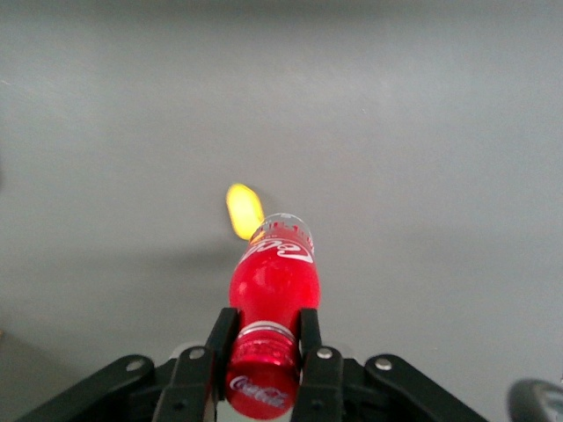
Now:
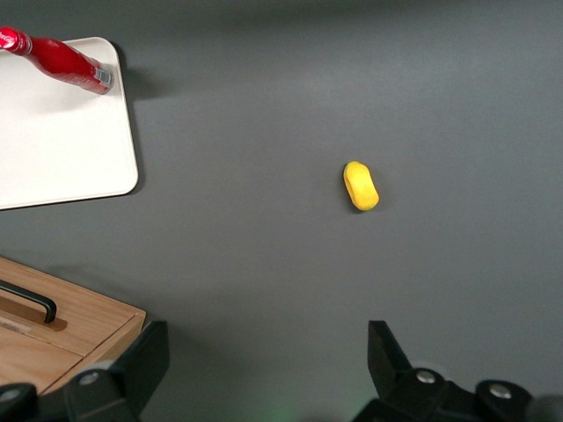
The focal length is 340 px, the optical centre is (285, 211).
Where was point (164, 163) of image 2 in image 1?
[21, 164]
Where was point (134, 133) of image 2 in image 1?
out of view
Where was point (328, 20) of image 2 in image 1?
[223, 18]
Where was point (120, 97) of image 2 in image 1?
out of view
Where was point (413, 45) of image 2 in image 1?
[317, 58]
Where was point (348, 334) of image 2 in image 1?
hidden
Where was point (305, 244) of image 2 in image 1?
[184, 268]
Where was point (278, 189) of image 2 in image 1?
[156, 205]
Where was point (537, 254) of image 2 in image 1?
[431, 296]
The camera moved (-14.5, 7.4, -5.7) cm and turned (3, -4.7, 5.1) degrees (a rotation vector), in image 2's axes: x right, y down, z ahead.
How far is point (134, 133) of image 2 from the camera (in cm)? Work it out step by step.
In image 1: out of view, so can't triangulate
Depth ≈ 58.8 cm
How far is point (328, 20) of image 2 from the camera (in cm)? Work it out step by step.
In image 1: (223, 18)
Lens distortion: small
With the camera's turn undone = (223, 18) rotated by (-3, 4.7, -5.1) degrees = (237, 48)
Disparity in x = 237 - 328 = -91 px
Pixels from centre = 237 - 285 = -48 px
Depth = (focal length · move right - pixels from centre · move ahead) / disparity = (340 · (-14.5) - (-48) · (-5.7)) / (-91) = (-4930 - 273.6) / (-91) = -5203.6 / (-91) = 57.2 cm
